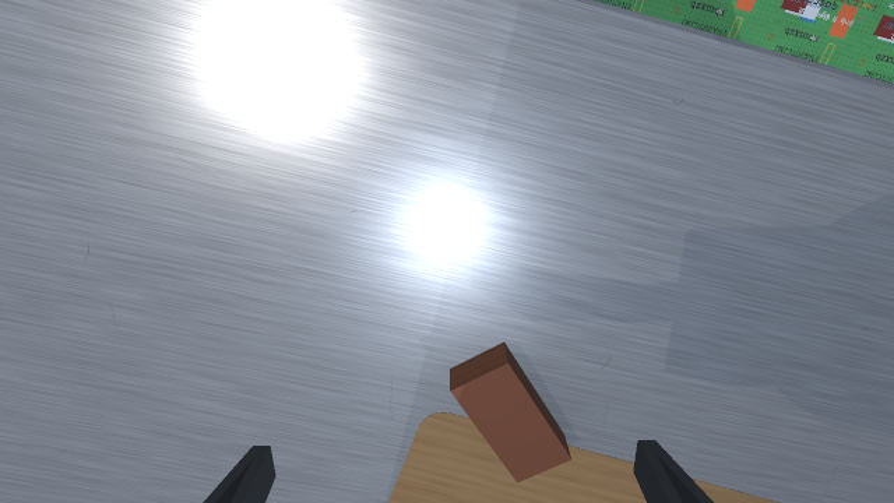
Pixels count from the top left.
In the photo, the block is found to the right of the gripper.
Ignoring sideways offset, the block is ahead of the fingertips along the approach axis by 10cm.
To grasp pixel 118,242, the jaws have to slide left.
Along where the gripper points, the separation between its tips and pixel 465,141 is 12cm.
